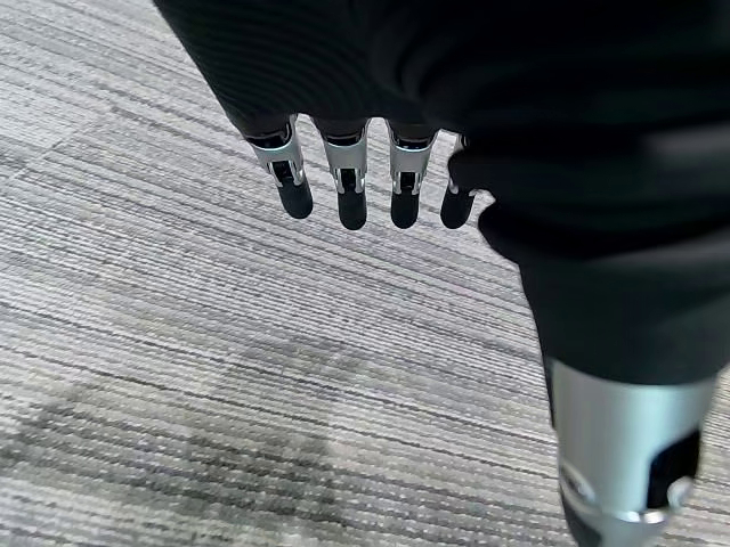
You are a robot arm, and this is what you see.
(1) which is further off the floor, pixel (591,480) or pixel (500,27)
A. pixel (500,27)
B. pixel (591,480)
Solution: A
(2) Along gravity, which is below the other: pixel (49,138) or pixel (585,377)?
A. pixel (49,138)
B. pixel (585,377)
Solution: A
